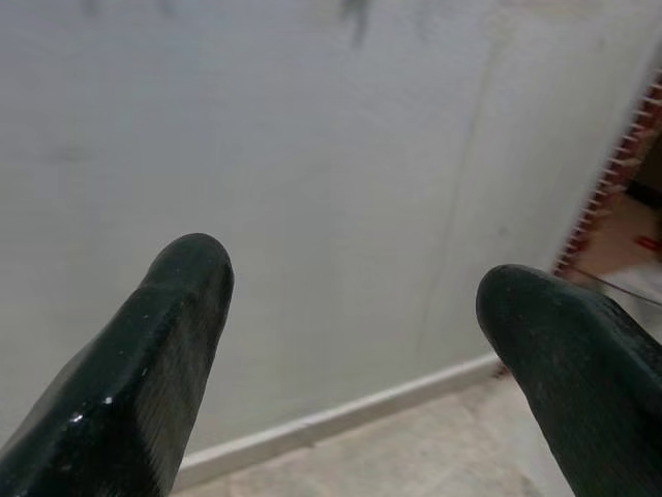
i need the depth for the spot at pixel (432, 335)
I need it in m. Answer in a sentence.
Seen from the camera, the spot at pixel (432, 335) lies at a depth of 0.838 meters.

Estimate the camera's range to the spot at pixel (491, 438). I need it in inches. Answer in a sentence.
The z-distance from the camera to the spot at pixel (491, 438) is 36.3 inches.

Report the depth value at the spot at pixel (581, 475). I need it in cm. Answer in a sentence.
Looking through the camera, the spot at pixel (581, 475) is about 7.1 centimeters away.

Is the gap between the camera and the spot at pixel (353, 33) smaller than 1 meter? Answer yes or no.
Yes

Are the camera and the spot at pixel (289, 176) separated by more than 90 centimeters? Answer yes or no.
No

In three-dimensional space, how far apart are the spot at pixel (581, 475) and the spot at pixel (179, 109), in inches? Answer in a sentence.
A string stretched from the spot at pixel (581, 475) to the spot at pixel (179, 109) would measure 16.6 inches.

